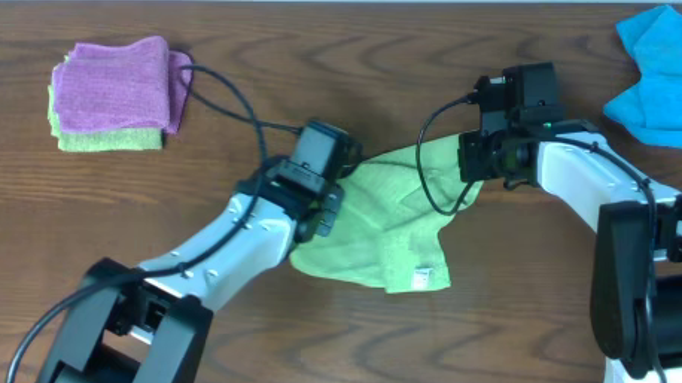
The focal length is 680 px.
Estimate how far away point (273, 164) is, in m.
0.820
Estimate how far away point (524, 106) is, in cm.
78.2
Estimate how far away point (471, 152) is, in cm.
88.8
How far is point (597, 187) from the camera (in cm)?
59.9
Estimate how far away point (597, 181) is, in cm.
60.3
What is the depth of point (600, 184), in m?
0.597
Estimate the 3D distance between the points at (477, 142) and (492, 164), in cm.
3.8
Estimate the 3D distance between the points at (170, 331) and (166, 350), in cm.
1.4
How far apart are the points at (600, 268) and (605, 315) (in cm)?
3.8
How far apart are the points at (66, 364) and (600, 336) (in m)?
0.420
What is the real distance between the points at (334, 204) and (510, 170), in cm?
22.3
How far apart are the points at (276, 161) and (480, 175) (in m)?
0.271
